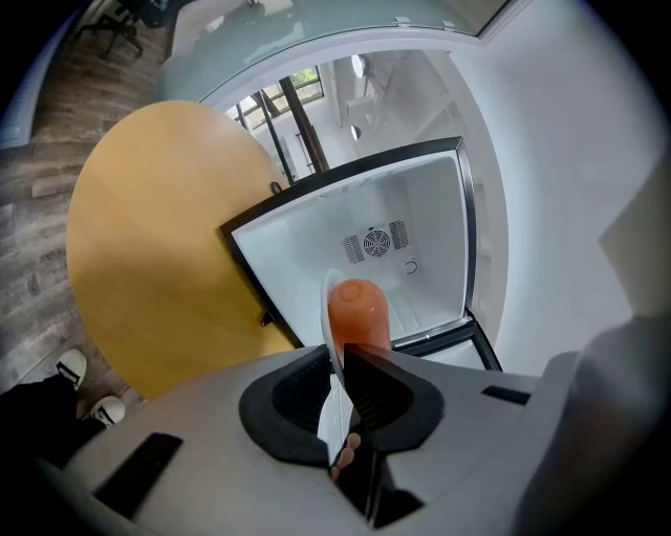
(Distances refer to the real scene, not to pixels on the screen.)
**What distance separates the spot at (362, 320) from the spot at (312, 181)? No need to be exact.**
They're about 21 centimetres apart.

**Does the spot at (338, 251) sit beyond the 28 centimetres mark from the camera? Write 1 for yes and 0 for no.**
1

**What depth does the camera see the spot at (362, 320) at? No need to be exact.**
Maybe 11 centimetres.

**How far is the spot at (352, 310) from the spot at (418, 133)? No need to be exact.**
roughly 433 centimetres

